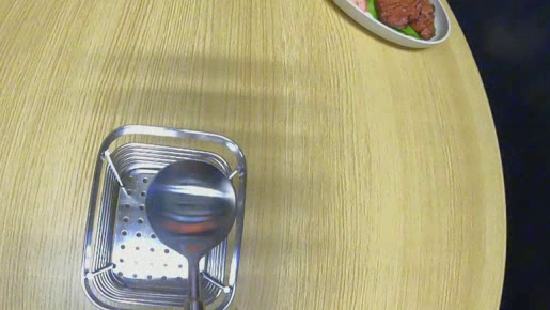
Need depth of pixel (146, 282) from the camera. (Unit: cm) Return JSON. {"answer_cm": 22.2}
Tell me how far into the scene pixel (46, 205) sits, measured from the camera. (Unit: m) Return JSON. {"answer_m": 0.223}
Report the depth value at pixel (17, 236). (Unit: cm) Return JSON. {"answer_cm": 20.7}
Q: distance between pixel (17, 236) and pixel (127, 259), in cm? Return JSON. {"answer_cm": 9.3}
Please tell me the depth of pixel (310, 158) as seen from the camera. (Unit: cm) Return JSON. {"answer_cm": 30.6}
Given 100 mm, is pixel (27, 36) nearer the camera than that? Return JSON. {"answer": false}
